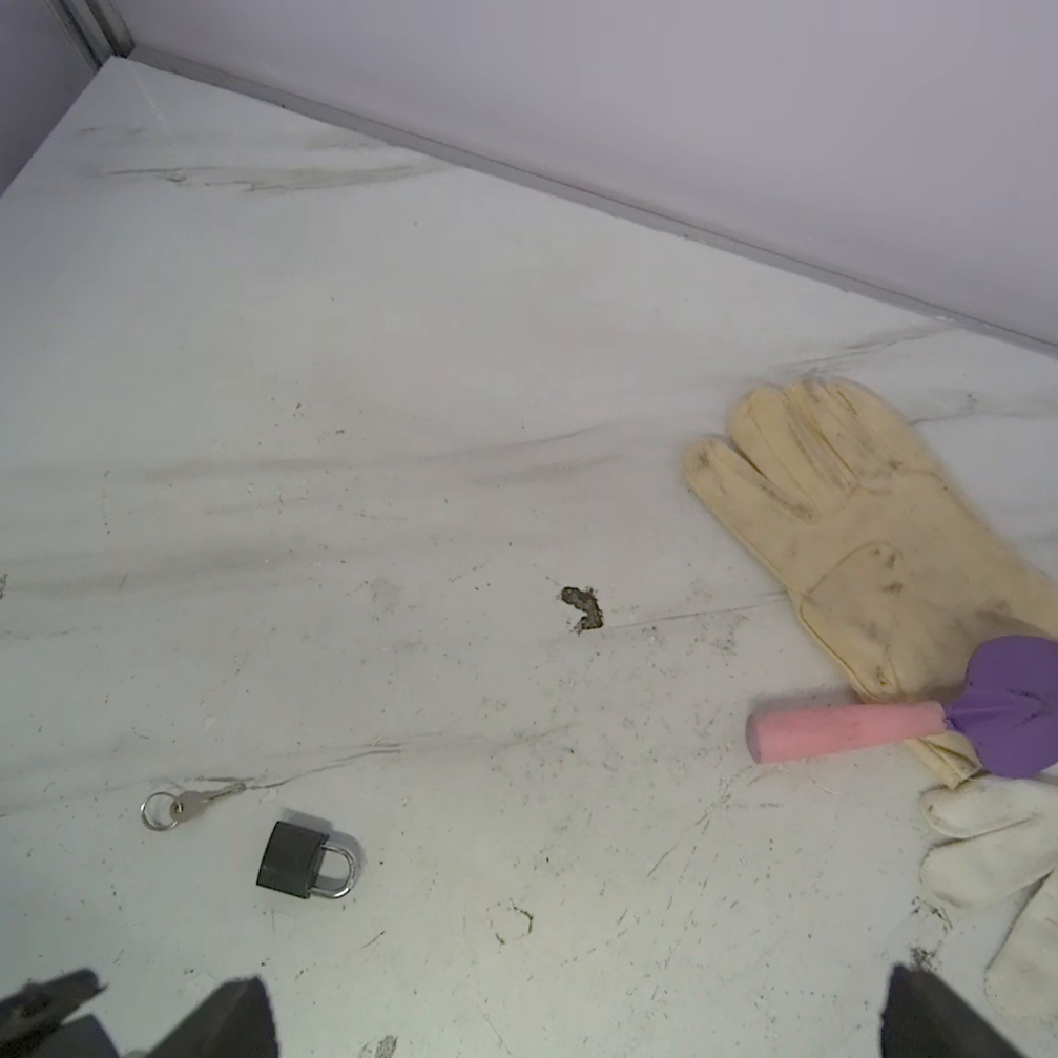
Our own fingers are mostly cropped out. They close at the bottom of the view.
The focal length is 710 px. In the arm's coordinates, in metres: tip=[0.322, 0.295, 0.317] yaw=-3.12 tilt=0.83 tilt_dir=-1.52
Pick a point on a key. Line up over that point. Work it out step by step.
Key: pixel (195, 805)
Going straight down, the gripper lands at: (583, 925)
Error right in the image ≈ -0.216 m
Error up in the image ≈ 0.061 m
Image right, in the arm's axes = (cos(yaw), sin(yaw)) = (cos(-3.12), sin(-3.12)) = (-1.000, -0.022)
Image up, in the arm's axes = (-sin(yaw), cos(yaw)) = (0.022, -1.000)
Move = error right × image right + error up × image up = -0.216 × (-1.000, -0.022) + 0.061 × (0.022, -1.000) = (0.217, -0.056) m
New position = tip + move = (0.322, 0.295) + (0.217, -0.056) = (0.539, 0.239) m
Length of the move = √(0.217² + (-0.056)²) = 0.224 m
Lined up already (within 0.02 m)? 0.224 ≥ 0.02, so no
